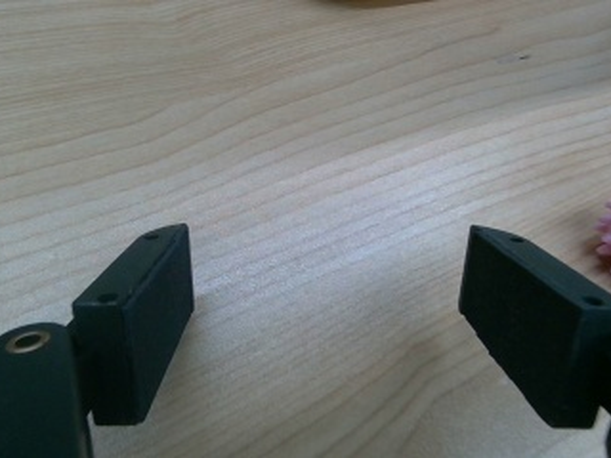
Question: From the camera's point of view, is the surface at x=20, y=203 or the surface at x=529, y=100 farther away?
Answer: surface at x=529, y=100

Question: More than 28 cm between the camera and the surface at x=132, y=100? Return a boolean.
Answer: false

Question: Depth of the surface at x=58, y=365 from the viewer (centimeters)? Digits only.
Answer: 5.7

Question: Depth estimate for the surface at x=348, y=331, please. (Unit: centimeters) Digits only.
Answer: 11.2

